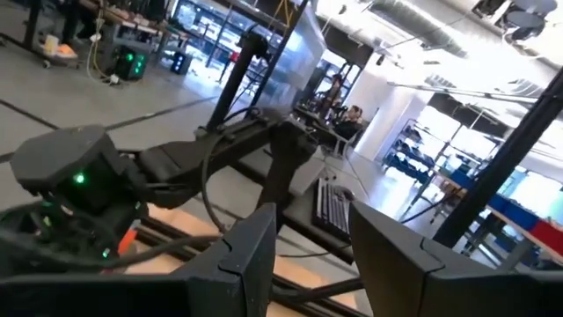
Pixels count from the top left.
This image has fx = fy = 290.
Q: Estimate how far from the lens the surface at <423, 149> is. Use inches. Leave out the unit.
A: 195.8
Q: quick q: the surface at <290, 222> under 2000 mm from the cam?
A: Yep.
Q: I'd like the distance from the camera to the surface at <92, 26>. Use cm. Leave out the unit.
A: 360.9
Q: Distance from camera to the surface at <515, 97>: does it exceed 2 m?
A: Yep.
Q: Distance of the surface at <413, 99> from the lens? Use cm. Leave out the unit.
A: 502.3
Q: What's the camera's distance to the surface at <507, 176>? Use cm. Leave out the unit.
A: 55.7
